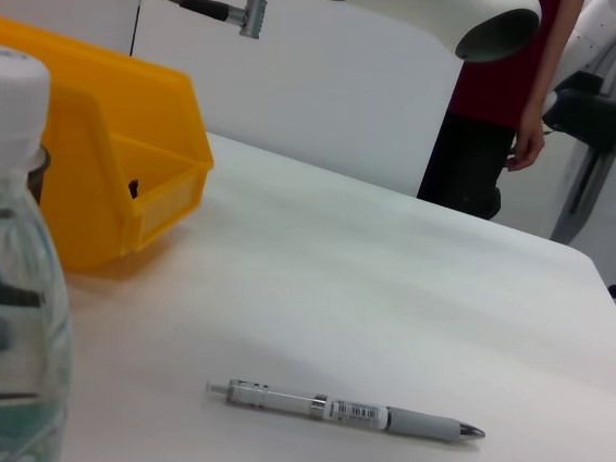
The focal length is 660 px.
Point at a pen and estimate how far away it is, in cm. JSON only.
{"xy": [344, 411], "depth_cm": 34.1}
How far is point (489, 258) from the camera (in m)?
0.64
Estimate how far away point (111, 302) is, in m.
0.40
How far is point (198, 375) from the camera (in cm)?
35.4
